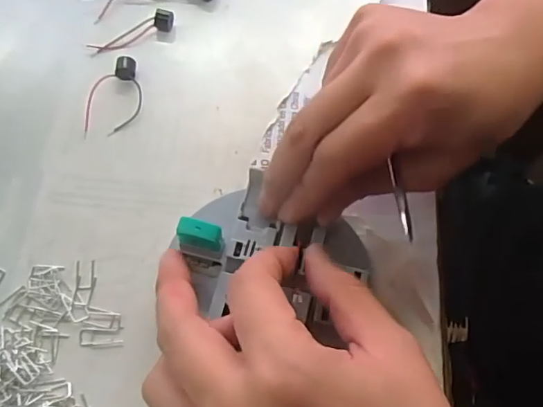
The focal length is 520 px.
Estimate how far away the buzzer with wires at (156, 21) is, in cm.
32.6
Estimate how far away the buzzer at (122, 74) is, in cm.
30.6
